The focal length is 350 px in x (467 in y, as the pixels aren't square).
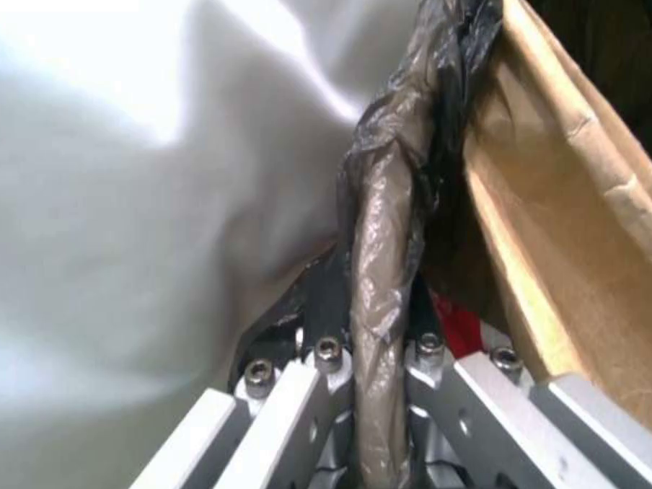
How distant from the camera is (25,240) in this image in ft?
0.444

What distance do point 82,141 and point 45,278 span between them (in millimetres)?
47

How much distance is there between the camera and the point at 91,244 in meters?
0.149

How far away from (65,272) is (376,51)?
0.175 m

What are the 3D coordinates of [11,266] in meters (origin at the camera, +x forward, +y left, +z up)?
(0.136, 0.122, -0.006)

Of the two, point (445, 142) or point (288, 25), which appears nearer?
point (445, 142)

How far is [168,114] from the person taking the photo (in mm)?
147

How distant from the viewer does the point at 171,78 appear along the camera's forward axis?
0.141 metres

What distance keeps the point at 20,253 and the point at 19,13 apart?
0.066 meters

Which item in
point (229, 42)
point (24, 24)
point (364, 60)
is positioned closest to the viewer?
point (24, 24)

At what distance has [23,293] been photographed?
141 mm

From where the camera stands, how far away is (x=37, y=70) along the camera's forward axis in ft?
0.389

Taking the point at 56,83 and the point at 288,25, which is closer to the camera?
the point at 56,83

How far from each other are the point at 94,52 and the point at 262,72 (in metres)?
0.067

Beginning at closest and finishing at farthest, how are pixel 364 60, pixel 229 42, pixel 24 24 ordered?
pixel 24 24, pixel 229 42, pixel 364 60

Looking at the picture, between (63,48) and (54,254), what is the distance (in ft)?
0.202

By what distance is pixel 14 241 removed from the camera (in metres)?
0.133

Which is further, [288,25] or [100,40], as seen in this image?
[288,25]

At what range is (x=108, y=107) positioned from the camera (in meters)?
0.134

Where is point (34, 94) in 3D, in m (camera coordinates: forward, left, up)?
(0.120, 0.100, 0.039)

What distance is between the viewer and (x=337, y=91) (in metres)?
0.196

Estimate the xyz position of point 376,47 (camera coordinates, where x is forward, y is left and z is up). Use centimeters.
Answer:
(20.1, -2.9, 8.4)

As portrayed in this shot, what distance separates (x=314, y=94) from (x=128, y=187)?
96 mm
